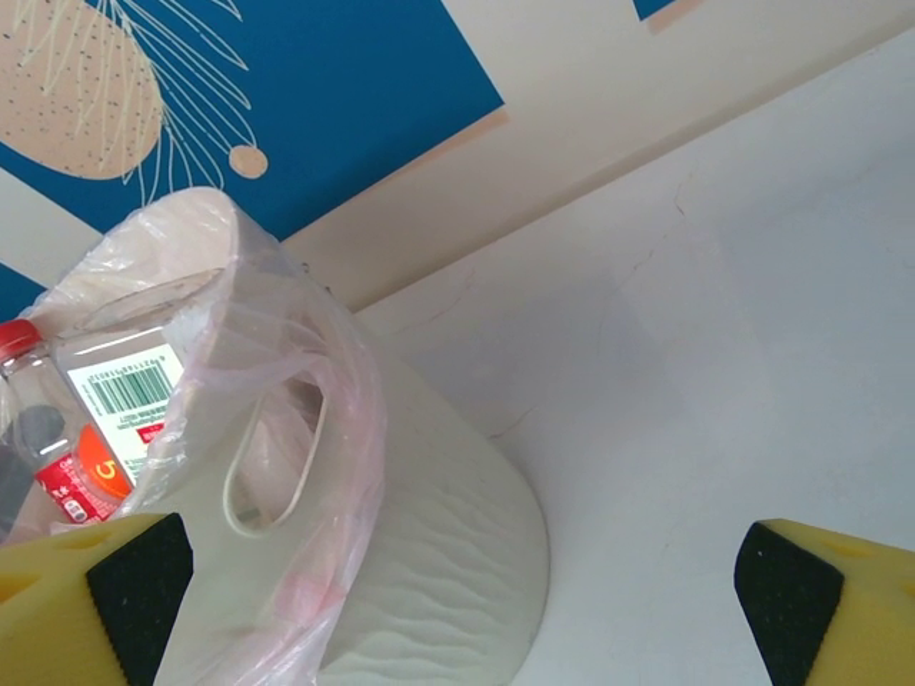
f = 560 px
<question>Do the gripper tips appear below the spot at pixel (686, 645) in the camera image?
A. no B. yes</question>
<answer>A</answer>
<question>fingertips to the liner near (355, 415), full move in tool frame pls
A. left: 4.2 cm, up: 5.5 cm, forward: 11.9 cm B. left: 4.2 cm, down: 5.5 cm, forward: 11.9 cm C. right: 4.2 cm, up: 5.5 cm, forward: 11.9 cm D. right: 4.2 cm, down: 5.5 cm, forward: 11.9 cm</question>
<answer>B</answer>
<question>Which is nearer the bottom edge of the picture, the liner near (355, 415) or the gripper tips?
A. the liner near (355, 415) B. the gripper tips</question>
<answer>B</answer>
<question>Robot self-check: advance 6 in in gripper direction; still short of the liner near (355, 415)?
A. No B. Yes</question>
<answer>A</answer>
